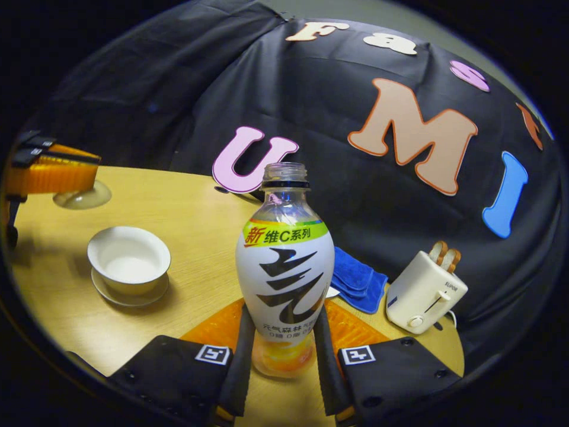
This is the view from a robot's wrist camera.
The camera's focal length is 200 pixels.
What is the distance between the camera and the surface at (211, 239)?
About 33.3 cm
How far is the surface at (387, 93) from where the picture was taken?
About 41.7 cm
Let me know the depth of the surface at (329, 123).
About 53.7 cm
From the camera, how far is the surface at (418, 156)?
About 40.8 cm
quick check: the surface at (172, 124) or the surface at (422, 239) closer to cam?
The surface at (422, 239)
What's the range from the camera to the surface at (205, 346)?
About 6.1 cm
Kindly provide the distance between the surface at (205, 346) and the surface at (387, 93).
About 71.1 cm
